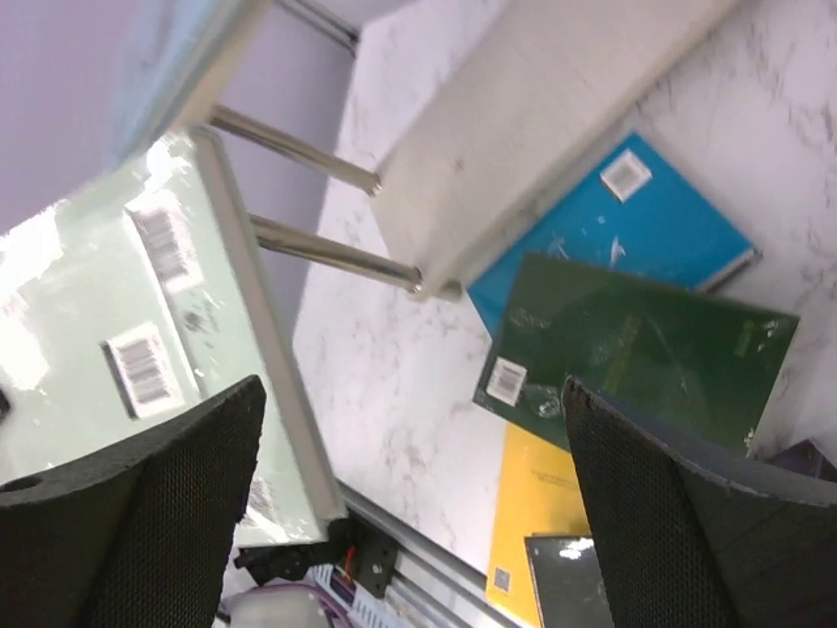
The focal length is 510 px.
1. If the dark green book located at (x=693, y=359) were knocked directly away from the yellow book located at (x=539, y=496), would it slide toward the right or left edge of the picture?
right
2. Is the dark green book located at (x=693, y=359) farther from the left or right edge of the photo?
left
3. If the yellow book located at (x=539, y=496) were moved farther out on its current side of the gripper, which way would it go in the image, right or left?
right
